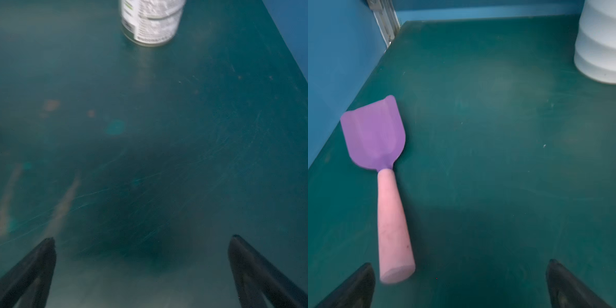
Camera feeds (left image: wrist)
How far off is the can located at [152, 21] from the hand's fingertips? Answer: Estimated at 200 mm.
